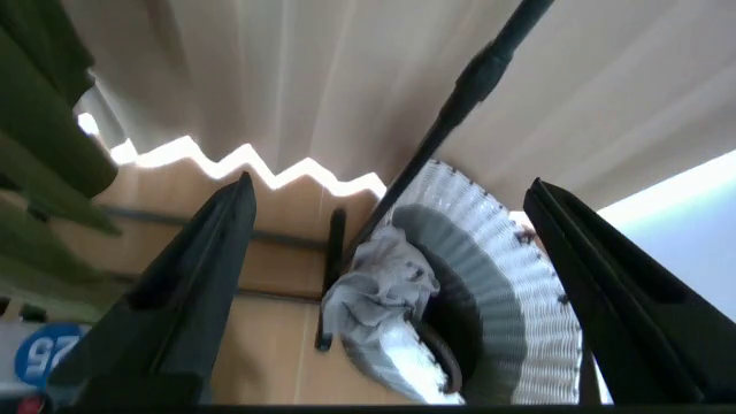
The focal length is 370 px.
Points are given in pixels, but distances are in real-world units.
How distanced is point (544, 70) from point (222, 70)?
0.623 metres

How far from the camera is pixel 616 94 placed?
79.3 centimetres

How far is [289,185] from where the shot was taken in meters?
1.080

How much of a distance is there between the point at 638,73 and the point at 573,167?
1.063 ft

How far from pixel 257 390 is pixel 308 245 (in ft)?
1.246

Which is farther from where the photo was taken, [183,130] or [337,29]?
[183,130]

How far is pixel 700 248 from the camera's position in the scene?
87.9 centimetres

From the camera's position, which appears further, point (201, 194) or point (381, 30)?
point (201, 194)

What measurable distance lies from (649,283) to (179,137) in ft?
3.264

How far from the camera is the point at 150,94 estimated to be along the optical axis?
768mm

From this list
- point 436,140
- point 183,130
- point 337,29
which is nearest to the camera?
point 436,140

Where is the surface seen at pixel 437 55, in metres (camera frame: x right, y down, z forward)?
(0.125, -0.280, 0.683)

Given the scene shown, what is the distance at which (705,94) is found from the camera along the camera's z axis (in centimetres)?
74.2

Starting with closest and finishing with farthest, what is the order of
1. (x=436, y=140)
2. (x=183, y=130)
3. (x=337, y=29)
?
(x=436, y=140), (x=337, y=29), (x=183, y=130)

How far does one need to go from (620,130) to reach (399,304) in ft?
2.302

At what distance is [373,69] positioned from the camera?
2.341ft

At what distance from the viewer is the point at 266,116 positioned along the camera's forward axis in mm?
848

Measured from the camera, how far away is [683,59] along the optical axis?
691 mm

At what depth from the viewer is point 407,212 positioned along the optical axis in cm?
84.7

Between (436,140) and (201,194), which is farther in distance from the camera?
(201,194)

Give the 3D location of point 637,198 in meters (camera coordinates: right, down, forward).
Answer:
(0.726, -0.032, 1.013)

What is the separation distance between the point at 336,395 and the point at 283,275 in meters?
0.333

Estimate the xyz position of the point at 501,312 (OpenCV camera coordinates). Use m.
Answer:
(0.307, 0.236, 0.868)
